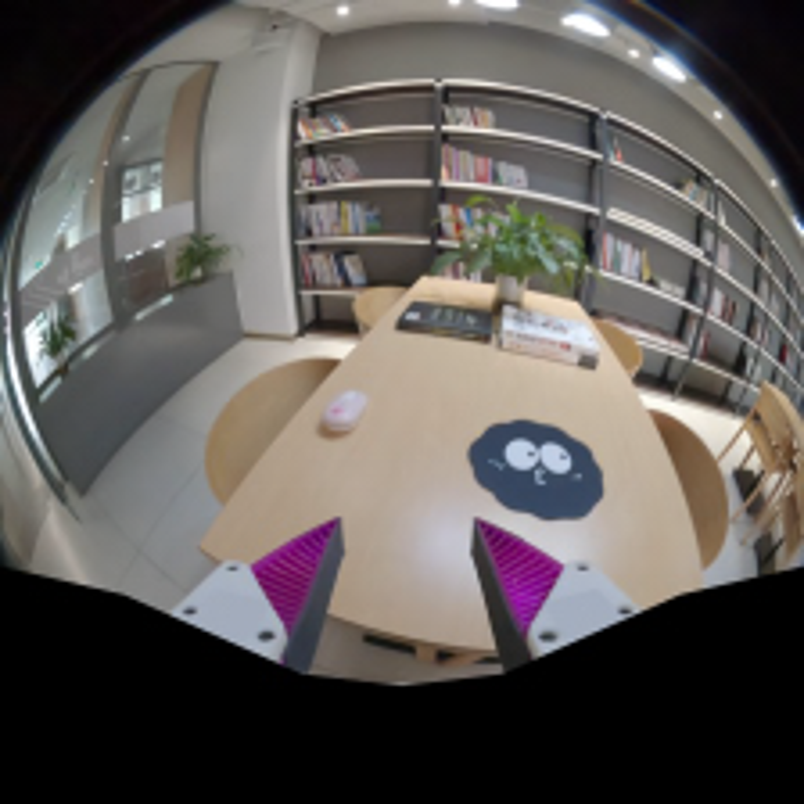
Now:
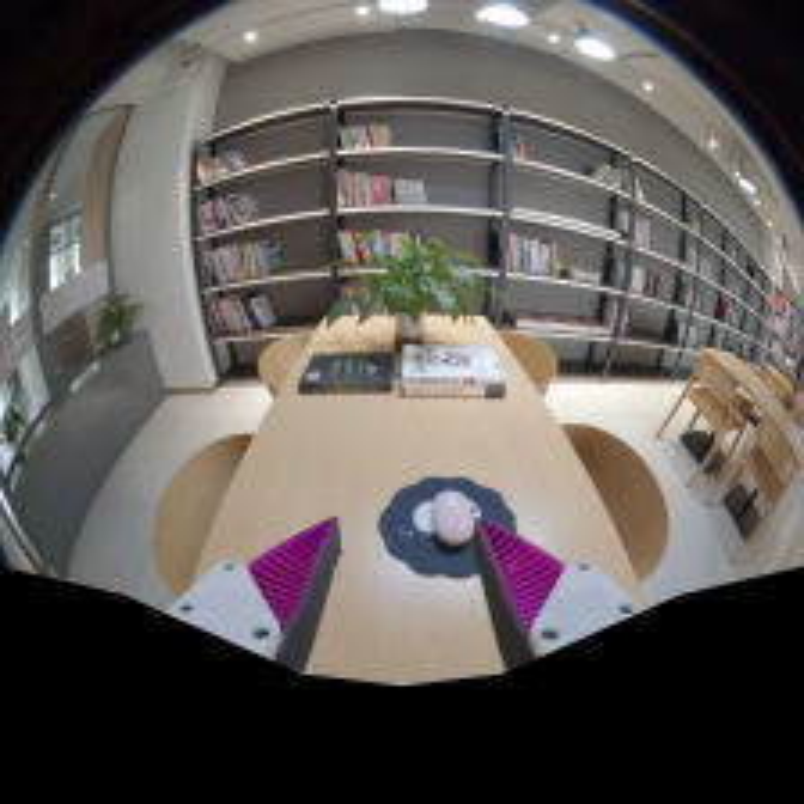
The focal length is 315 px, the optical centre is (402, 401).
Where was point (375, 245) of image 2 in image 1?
[474, 222]
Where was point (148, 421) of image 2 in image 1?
[219, 359]
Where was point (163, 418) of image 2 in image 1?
[235, 358]
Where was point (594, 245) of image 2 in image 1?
[680, 260]
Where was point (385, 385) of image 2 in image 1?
[484, 335]
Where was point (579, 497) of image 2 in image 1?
[659, 470]
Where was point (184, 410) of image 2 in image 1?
[259, 354]
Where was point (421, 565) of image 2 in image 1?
[508, 499]
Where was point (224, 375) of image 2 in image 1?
[306, 326]
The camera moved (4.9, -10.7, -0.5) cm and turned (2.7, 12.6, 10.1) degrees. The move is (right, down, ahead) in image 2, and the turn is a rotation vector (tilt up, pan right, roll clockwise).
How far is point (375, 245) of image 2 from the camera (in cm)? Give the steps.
Same point in image 1: (474, 222)
Lens distortion: too large to triangulate
Estimated depth ≈ 195.7 cm
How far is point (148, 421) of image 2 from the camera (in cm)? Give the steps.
Same point in image 1: (219, 359)
Lens distortion: too large to triangulate
Estimated depth ≈ 201.4 cm
